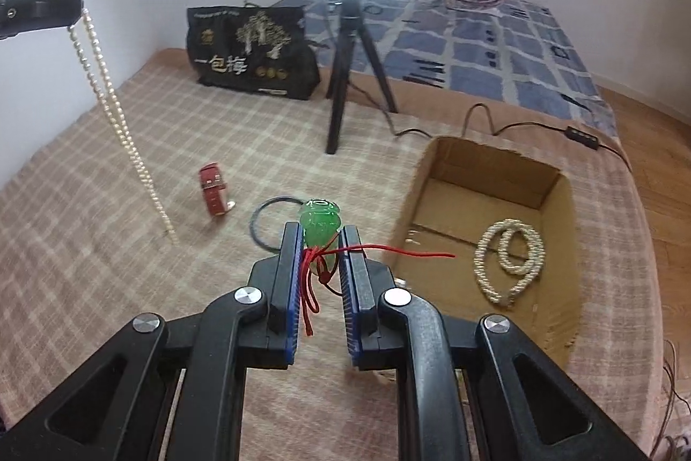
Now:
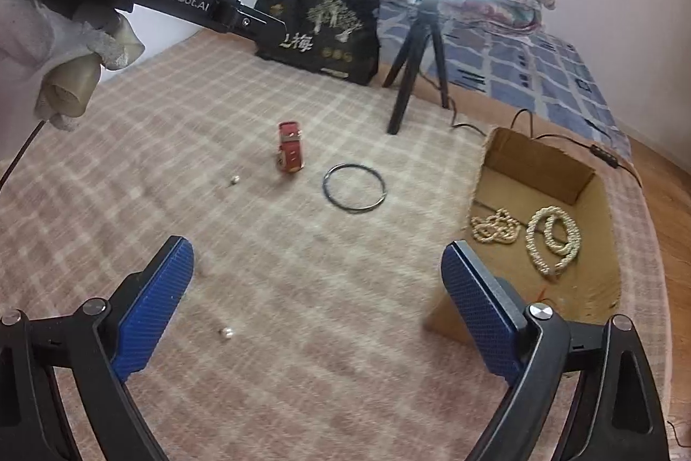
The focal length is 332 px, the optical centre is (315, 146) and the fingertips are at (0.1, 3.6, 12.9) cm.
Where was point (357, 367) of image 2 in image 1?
[277, 412]
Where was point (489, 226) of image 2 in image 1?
[429, 254]
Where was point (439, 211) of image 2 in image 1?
[373, 240]
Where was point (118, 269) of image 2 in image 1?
[78, 325]
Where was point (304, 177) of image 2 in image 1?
[233, 219]
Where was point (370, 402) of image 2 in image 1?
[291, 445]
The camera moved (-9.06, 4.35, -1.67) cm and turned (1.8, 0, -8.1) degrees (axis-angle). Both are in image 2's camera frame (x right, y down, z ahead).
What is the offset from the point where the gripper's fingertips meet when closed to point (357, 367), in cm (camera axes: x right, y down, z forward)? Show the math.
Same point in image 1: (277, 412)
Lens distortion: too large to triangulate
Depth ≈ 20.6 cm
Right of the camera ≈ 3.1 cm
Down from the camera ≈ 16.5 cm
Offset = (right, down, depth) - fingertips = (3.1, 16.5, 20.6) - (0.1, 3.6, 12.9) = (3.0, 12.9, 7.7) cm
Between the fingers? no
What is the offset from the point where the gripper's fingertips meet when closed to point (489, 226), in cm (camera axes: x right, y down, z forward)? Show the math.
Same point in image 1: (429, 254)
Lens distortion: too large to triangulate
Depth ≈ 31.1 cm
Right of the camera ≈ 18.5 cm
Down from the camera ≈ 8.6 cm
Offset = (right, down, depth) - fingertips = (18.5, 8.6, 31.1) - (0.1, 3.6, 12.9) = (18.4, 5.0, 18.2) cm
Between the fingers? no
